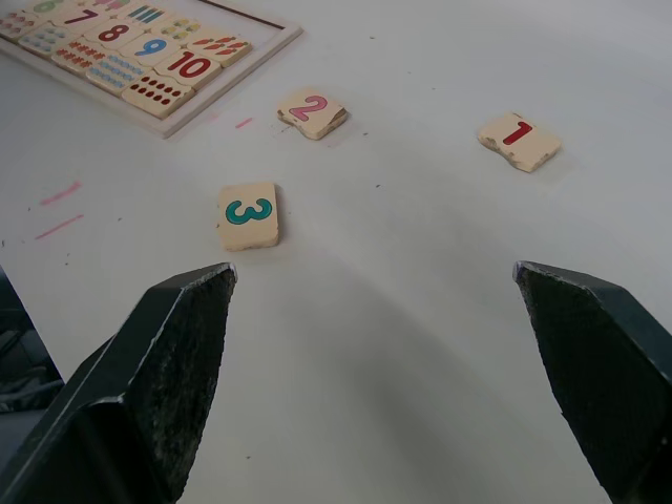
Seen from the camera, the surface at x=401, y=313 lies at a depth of 165 millimetres.
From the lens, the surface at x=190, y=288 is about 75 millimetres away.
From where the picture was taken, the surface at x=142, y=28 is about 286 millimetres away.
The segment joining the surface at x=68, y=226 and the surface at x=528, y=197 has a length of 221 millimetres.
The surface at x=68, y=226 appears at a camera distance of 197 millimetres.
